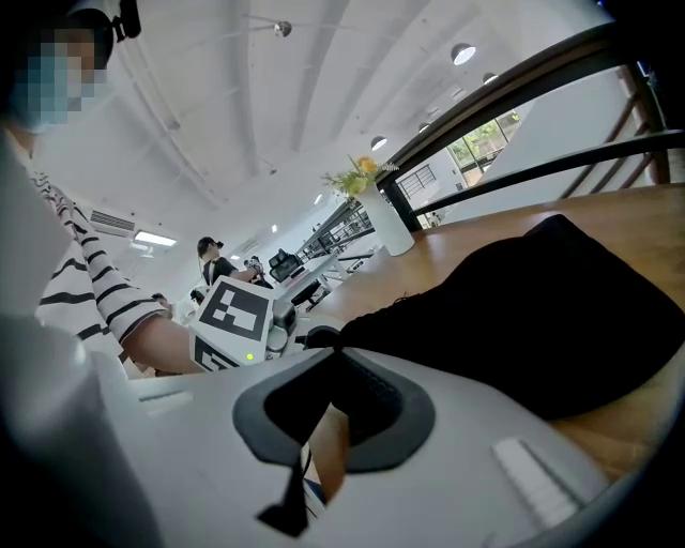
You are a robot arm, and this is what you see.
Estimate depth: the spot at pixel (338,298).

55 centimetres

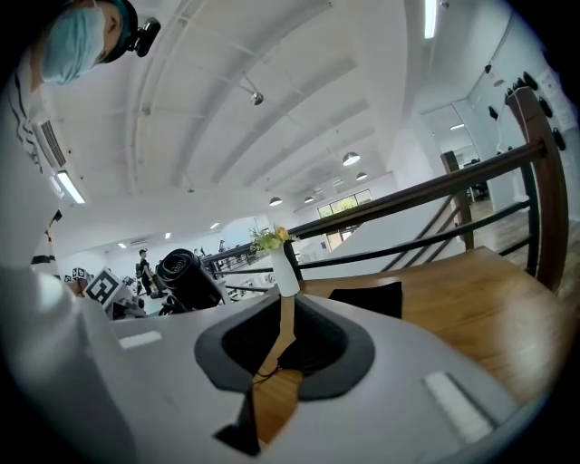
Estimate depth: the spot at pixel (197,125).

227 centimetres

